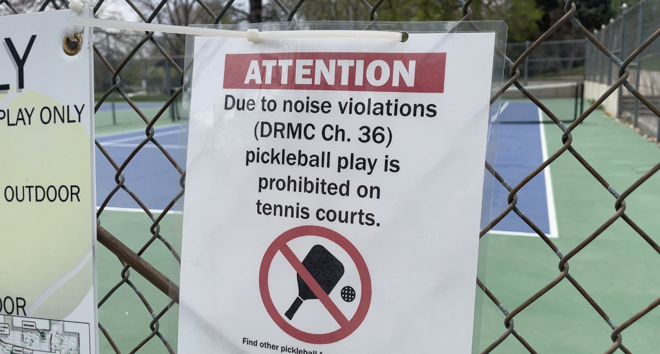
- I'd like to know the distance between the white zip tie @ (236, 34) and the prohibition symbol @ (317, 283).
- about 182 mm
- The spot at (307, 296) is how far from the red banner on sign @ (337, 72)?
- about 156 mm
- I need the actual distance from the spot at (291, 126) to the spot at (273, 296), not the on-screen one.
- about 119 mm
- I want to know how far the red banner on sign is from the camera.
- about 450 mm
- Depth reading at the white zip tie @ (236, 34)?
- about 457 mm
